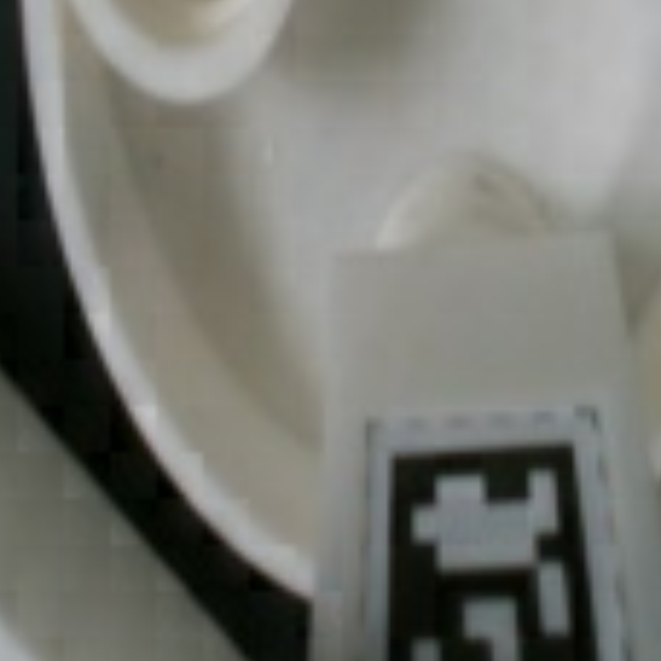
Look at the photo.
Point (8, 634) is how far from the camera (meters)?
0.14 meters
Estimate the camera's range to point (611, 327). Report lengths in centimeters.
9 centimeters
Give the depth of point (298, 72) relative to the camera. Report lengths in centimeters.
14 centimeters
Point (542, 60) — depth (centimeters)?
14 centimeters
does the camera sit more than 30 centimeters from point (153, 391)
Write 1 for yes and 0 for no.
0
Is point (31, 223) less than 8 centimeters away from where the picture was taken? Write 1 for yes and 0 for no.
0
